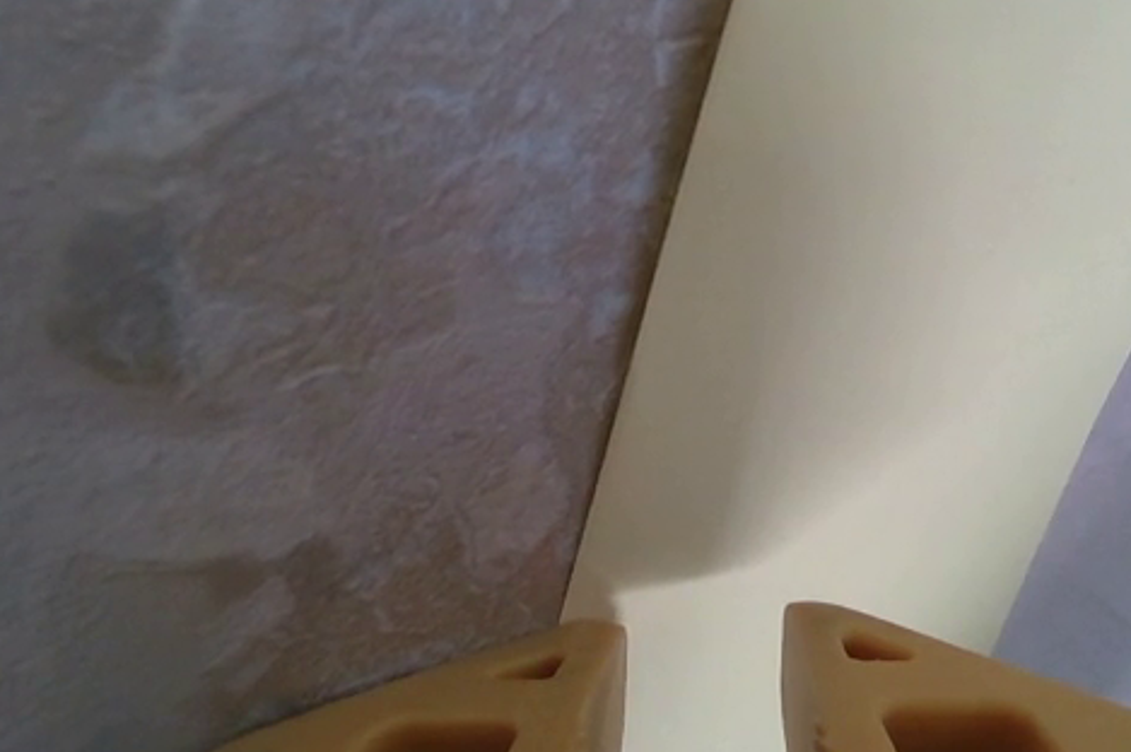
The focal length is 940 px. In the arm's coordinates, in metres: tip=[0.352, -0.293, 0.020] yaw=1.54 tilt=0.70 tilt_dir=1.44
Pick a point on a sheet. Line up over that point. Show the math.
Sheet: at (982, 215)
Going straight down, the gripper lands at: (663, 621)
Gap right in the picture ≈ 0.043 m
Gap up in the picture ≈ 0.034 m
Picture right, in the arm's axes = (cos(yaw), sin(yaw)) = (cos(1.54), sin(1.54)) = (0.031, 1.000)
Picture up, in the arm's axes = (-sin(yaw), cos(yaw)) = (-1.000, 0.031)
Move = gap right × picture right + gap up × picture up = 0.043 × (0.031, 1.000) + 0.034 × (-1.000, 0.031) = (-0.033, 0.044) m
New position = tip + move = (0.352, -0.293) + (-0.033, 0.044) = (0.319, -0.249) m
Distance to move = √((-0.033)² + 0.044²) = 0.055 m
Lined up before moving (within 0.02 m)? 0.055 ≥ 0.02, so no
